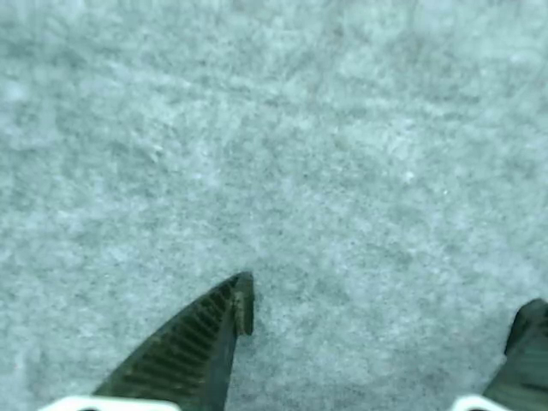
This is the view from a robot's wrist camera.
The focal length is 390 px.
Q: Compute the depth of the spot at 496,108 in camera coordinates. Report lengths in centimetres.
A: That's 11.1 cm.
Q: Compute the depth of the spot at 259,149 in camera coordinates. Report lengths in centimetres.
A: That's 11.3 cm.
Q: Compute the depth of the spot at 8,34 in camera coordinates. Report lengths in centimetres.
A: That's 10.8 cm.
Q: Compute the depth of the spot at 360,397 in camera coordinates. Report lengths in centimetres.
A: That's 12.5 cm.
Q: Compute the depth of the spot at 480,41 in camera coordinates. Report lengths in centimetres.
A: That's 10.8 cm.
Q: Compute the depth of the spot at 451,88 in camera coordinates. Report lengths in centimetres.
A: That's 11.0 cm.
